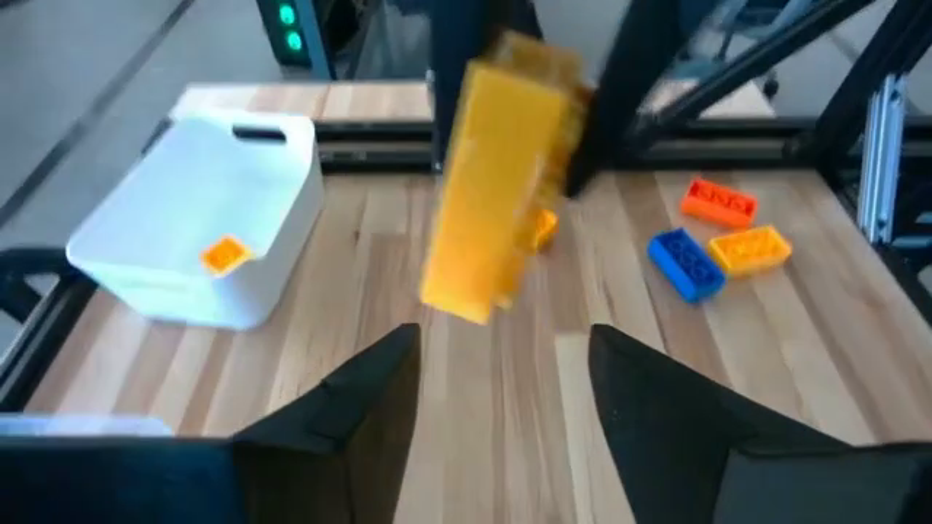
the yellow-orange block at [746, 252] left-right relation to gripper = Right
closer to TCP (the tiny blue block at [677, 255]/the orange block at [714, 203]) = The tiny blue block
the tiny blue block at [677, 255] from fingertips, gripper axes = Right by 0.172 m; down by 0.076 m; forward by 0.296 m
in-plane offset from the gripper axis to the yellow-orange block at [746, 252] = Right by 0.234 m; down by 0.075 m
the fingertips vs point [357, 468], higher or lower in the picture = Higher
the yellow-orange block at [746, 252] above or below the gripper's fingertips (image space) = Above
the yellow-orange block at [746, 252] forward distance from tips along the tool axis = 0.299 m
